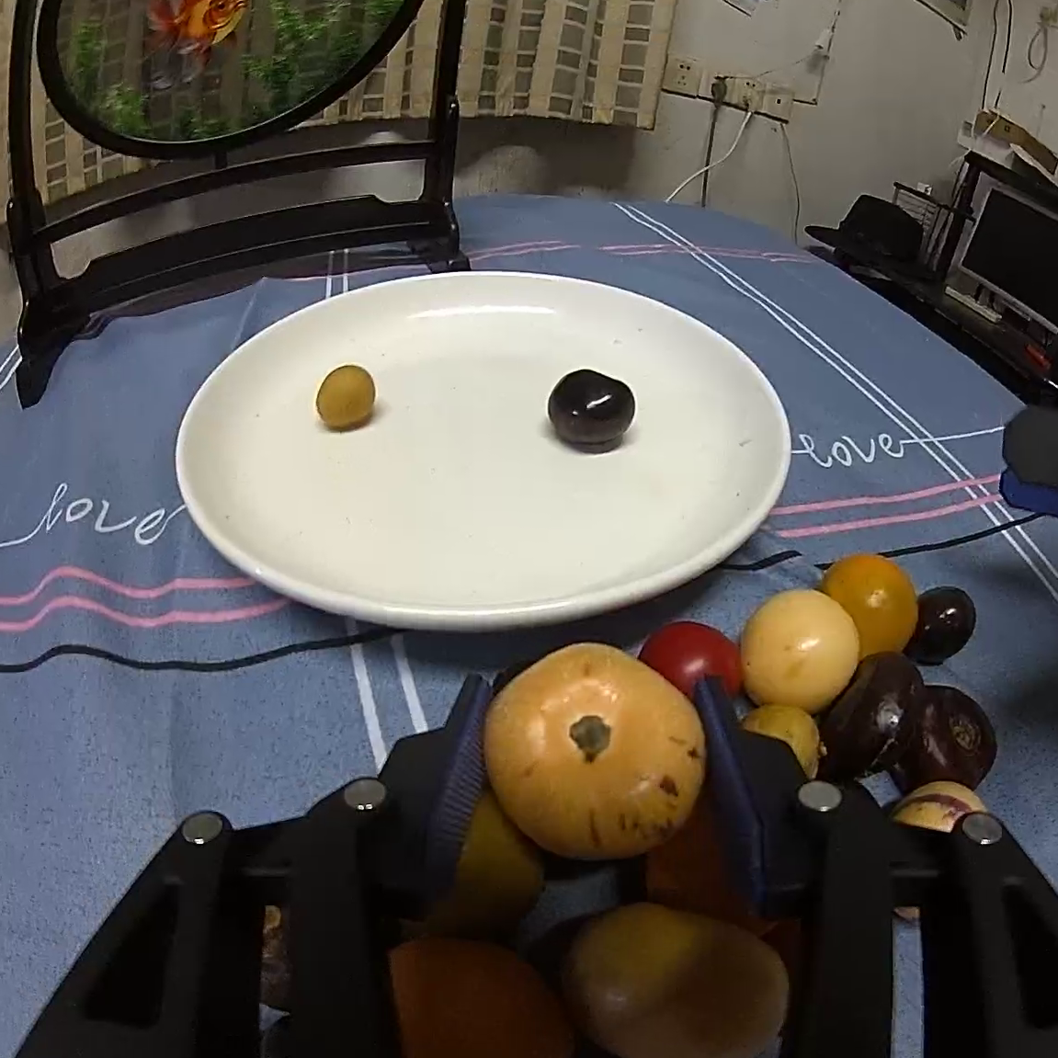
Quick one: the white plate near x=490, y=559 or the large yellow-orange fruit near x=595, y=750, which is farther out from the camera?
the white plate
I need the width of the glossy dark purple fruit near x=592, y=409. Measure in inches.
1.4 in
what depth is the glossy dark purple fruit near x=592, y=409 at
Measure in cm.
22.3 cm
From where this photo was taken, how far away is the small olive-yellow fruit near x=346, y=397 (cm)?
22.0 cm
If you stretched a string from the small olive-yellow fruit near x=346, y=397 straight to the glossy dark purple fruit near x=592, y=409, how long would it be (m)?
0.105 m
